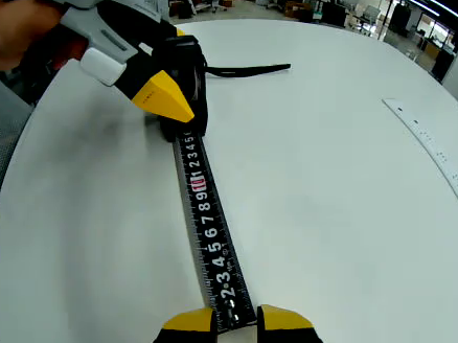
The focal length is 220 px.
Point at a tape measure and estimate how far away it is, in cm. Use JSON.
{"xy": [225, 289], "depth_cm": 11.9}
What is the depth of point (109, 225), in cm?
14.8
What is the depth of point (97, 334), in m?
0.11
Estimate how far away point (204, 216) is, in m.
0.14
